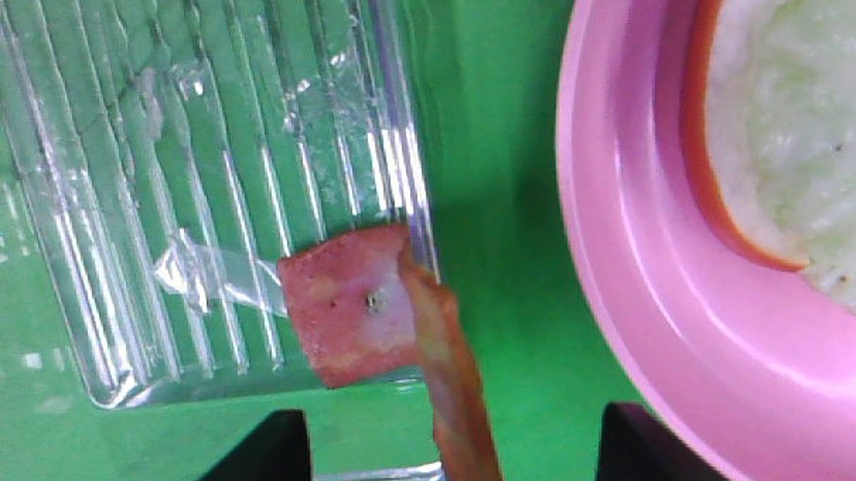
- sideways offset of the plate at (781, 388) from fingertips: 0.087 m right
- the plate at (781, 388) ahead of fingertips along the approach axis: 0.058 m
